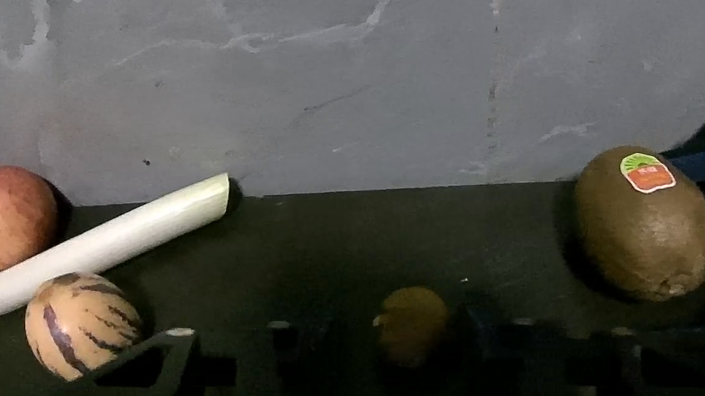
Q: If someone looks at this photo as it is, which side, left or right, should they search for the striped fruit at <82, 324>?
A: left
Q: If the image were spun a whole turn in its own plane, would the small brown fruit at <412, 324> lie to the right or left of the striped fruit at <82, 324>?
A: right
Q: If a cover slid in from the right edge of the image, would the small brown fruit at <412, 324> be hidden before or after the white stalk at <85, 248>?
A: before
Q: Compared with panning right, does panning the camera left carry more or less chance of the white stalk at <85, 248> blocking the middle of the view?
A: more
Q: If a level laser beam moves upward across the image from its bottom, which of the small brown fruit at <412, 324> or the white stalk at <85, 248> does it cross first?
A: the small brown fruit
